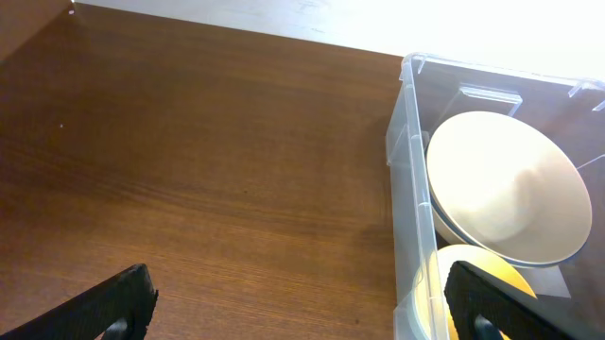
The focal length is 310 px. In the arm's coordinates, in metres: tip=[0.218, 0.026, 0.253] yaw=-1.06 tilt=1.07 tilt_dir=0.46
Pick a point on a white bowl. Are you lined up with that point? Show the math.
White bowl: at (511, 199)
Spot straight below the gripper: below the picture
Error right in the picture ≈ 0.310 m
Error up in the picture ≈ 0.181 m
Picture right, in the arm's axes = (cos(yaw), sin(yaw)) = (cos(-1.06), sin(-1.06)) = (0.489, -0.872)
Picture up, in the arm's axes = (-sin(yaw), cos(yaw)) = (0.872, 0.489)
Move = error right * picture right + error up * picture up = 0.310 * (0.489, -0.872) + 0.181 * (0.872, 0.489) = (0.309, -0.182) m
New position = tip + move = (0.218, 0.026) + (0.309, -0.182) = (0.527, -0.156) m
Length of the move = sqrt(0.309^2 + (-0.182)^2) = 0.359 m
Lined up (within 0.02 m)? 0.359 >= 0.02, so no
